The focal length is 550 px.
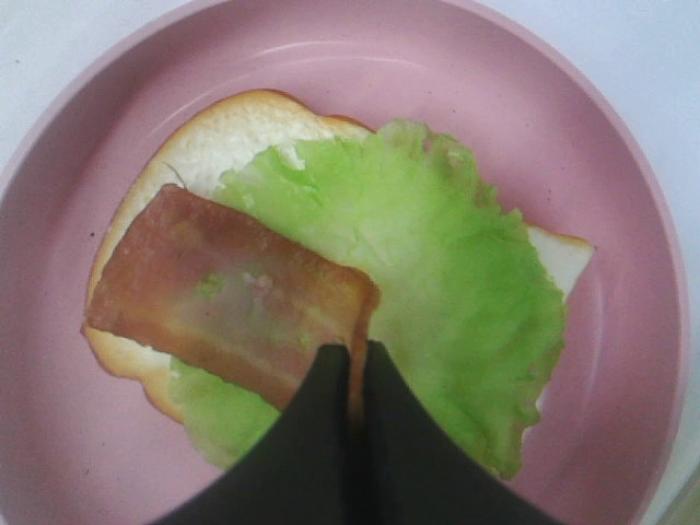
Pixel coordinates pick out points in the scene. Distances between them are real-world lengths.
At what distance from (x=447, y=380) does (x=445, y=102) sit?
3.59 inches

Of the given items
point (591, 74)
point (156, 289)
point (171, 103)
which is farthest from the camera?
point (591, 74)

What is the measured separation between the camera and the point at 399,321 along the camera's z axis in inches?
6.28

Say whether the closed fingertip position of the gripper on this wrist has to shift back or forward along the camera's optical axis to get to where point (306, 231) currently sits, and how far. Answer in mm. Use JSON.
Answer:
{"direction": "forward", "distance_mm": 35}

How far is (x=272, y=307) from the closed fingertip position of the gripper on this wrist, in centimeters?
4.0

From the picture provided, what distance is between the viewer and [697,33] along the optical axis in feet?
0.67

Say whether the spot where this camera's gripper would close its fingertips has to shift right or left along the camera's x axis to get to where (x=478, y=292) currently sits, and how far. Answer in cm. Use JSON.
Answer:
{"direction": "right", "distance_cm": 3.8}

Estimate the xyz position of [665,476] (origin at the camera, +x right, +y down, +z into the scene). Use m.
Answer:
(0.116, 0.086, 0.204)

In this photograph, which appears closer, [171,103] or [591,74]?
[171,103]

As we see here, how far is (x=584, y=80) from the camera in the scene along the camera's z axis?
164 mm

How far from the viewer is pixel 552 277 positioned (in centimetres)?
17.0

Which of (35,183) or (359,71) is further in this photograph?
(359,71)

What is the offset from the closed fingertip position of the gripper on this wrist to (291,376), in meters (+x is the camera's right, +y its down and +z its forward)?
(-0.017, 0.006, 0.033)

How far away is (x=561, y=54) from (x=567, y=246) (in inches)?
2.88

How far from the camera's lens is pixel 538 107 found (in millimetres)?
179

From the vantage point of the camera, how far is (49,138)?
14.6 cm

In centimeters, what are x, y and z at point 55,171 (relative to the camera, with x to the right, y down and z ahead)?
(-8.1, -2.0, 15.2)

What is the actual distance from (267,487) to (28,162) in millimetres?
118

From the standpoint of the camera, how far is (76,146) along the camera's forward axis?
0.15m

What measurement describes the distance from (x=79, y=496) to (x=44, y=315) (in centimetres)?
5.5

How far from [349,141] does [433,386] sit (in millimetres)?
76

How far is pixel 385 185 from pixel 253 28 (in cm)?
6.1

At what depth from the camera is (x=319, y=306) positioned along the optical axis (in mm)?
154

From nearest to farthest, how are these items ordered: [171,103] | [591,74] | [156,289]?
[156,289]
[171,103]
[591,74]

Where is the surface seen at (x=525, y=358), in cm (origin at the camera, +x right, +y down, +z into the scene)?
(5.2, 3.5, 16.4)

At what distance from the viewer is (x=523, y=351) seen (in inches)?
6.44

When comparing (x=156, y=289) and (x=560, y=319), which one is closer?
(x=156, y=289)
